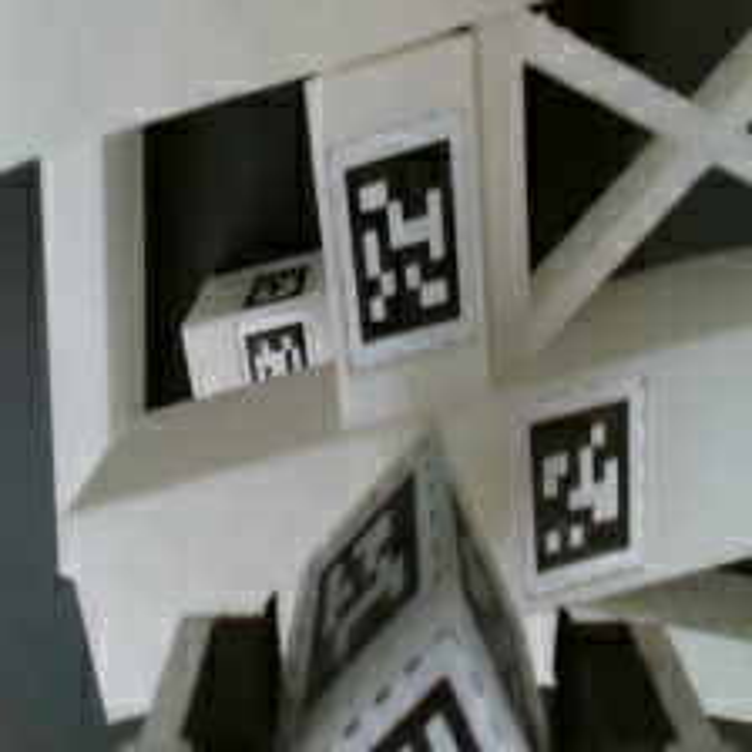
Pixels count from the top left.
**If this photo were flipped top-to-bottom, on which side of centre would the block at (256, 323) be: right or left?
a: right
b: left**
b

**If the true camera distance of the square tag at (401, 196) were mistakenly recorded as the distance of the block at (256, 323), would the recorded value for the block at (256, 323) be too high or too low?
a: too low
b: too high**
a

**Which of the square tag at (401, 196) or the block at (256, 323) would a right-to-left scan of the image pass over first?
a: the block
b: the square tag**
b

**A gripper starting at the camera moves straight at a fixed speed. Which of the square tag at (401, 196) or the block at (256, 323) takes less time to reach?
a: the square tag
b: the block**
a

